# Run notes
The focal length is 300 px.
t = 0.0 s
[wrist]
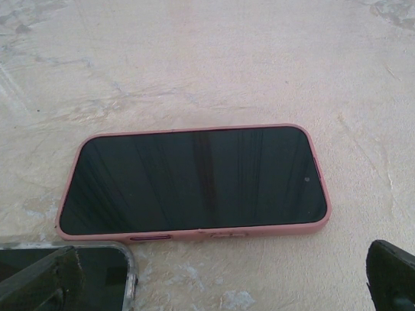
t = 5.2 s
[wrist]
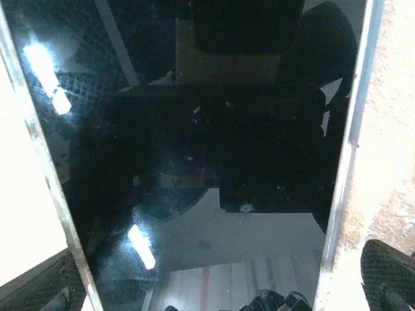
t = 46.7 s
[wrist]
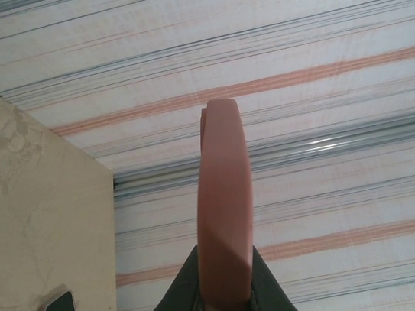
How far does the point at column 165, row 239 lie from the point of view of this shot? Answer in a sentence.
The depth is 31.2in.
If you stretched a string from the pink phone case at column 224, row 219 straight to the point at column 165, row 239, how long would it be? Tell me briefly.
roughly 30.1in
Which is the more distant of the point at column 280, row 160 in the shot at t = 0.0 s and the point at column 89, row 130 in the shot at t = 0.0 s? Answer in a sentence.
The point at column 89, row 130 in the shot at t = 0.0 s is the farther one.
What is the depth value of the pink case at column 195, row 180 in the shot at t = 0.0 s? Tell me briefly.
Depth: 6.8in.
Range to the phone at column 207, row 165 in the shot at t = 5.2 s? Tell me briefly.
3.2in, roughly.
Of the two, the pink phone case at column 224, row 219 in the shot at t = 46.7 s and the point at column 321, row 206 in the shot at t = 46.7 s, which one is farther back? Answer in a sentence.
It would be the point at column 321, row 206 in the shot at t = 46.7 s.
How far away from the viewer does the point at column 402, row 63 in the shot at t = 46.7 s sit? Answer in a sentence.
That's 21.7in.
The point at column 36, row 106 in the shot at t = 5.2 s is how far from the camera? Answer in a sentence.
Its depth is about 2.9in.
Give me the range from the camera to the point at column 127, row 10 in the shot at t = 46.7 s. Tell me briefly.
14.6in from the camera.
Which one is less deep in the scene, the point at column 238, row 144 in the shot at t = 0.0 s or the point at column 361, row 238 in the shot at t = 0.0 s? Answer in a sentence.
The point at column 361, row 238 in the shot at t = 0.0 s is nearer the lens.
